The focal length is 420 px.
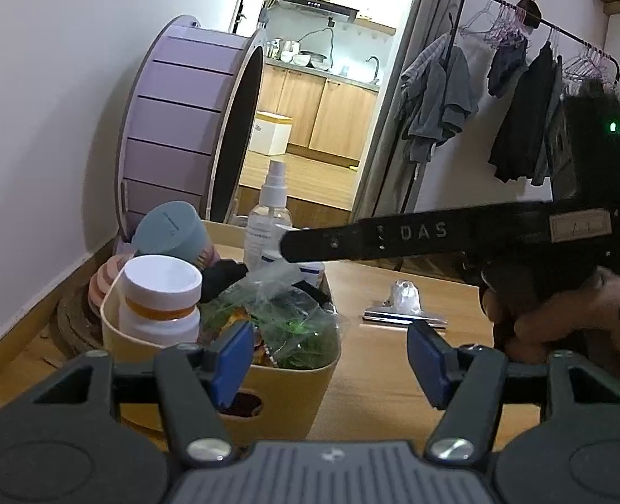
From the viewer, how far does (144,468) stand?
0.057 meters

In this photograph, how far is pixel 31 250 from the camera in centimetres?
87.3

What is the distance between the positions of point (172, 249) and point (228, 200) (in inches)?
59.12

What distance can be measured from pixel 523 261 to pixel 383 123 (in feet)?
6.429

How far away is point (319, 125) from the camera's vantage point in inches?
139.38

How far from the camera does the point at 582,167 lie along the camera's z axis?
162 mm

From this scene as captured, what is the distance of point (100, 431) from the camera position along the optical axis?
0.211 ft

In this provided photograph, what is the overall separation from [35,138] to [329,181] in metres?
2.226

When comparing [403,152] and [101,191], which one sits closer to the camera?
[101,191]

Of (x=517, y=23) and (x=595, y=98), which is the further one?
(x=517, y=23)

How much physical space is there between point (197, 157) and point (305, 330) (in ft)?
2.911

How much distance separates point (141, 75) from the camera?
0.975m

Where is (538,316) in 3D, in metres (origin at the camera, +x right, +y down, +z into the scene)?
(0.115, 0.034, 0.187)

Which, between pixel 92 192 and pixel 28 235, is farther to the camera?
pixel 92 192

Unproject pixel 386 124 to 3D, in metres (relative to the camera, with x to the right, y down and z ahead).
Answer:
(0.379, -0.631, 1.980)

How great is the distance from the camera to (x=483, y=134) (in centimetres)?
205.5

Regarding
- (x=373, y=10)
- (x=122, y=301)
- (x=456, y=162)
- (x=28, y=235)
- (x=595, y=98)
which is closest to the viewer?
(x=595, y=98)

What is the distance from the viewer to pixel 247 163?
2743mm

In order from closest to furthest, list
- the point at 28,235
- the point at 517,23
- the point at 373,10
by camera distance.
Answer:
the point at 28,235
the point at 517,23
the point at 373,10

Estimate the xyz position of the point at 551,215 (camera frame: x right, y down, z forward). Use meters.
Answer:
(0.110, -0.015, 0.166)

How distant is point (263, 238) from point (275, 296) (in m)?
0.088

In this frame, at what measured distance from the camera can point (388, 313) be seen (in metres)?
0.423

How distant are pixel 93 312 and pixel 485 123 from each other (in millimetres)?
2035
